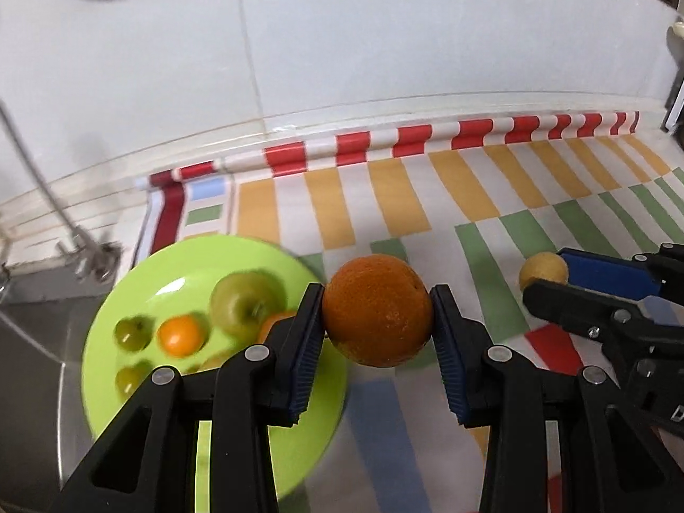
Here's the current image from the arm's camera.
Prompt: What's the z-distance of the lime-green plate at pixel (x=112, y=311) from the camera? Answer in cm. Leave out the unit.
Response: 19.9

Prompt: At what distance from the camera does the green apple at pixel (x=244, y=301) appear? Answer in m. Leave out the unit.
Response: 0.187

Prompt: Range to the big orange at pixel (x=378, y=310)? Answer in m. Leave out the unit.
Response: 0.096

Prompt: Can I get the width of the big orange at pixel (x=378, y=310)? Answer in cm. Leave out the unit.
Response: 3.7

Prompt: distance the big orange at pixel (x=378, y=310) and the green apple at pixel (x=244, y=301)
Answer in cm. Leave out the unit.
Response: 12.7

